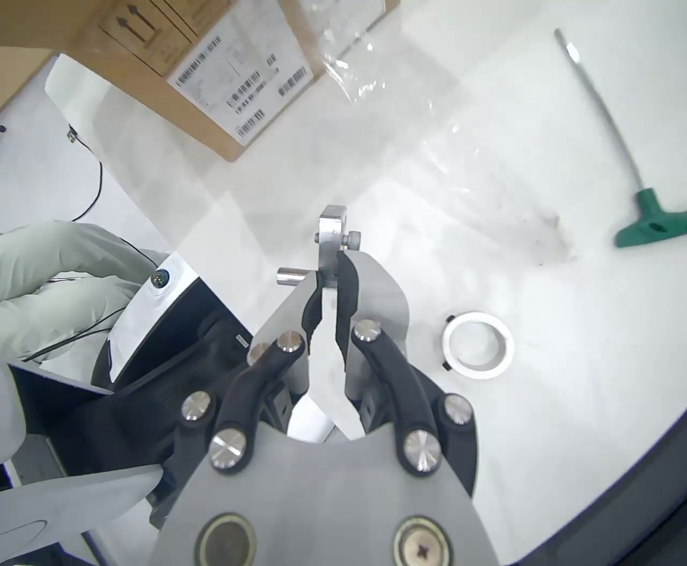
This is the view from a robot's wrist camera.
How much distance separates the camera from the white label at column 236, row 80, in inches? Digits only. 8.1
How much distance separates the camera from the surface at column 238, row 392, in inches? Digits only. 2.7
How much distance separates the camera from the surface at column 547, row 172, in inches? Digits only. 7.2
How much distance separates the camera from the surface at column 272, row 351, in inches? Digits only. 3.2
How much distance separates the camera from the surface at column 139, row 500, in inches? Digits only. 19.0
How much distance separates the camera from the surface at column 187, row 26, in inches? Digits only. 6.1
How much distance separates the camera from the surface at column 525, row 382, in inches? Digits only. 7.1
